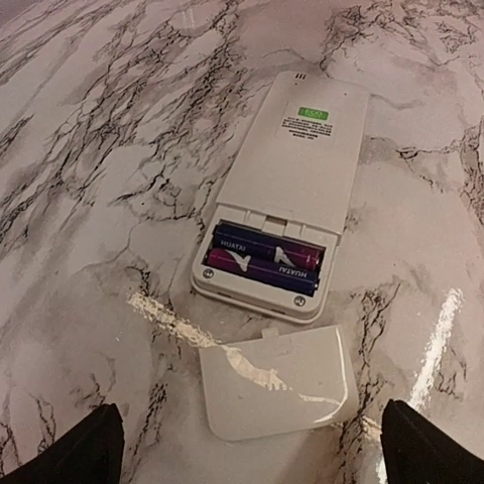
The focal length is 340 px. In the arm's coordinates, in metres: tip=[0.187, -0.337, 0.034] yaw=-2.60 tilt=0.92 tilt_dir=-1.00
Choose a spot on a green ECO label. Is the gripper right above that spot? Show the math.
Green ECO label: pixel (306, 111)
Spot straight below the gripper: (254, 424)
Gap right in the image ~ 0.031 m
Gap up in the image ~ 0.140 m
Image right, in the arm's axes = (cos(yaw), sin(yaw)) = (cos(-2.60), sin(-2.60)) = (-0.857, -0.516)
Image up, in the arm's axes = (-sin(yaw), cos(yaw)) = (0.516, -0.857)
Move = gap right * image right + gap up * image up = 0.031 * (-0.857, -0.516) + 0.140 * (0.516, -0.857) = (0.046, -0.136) m
Target = tip + move = (0.187, -0.337) + (0.046, -0.136) = (0.233, -0.473) m
Distance to move = sqrt(0.046**2 + (-0.136)**2) = 0.144 m
Lined up (within 0.02 m)? 0.144 >= 0.02, so no
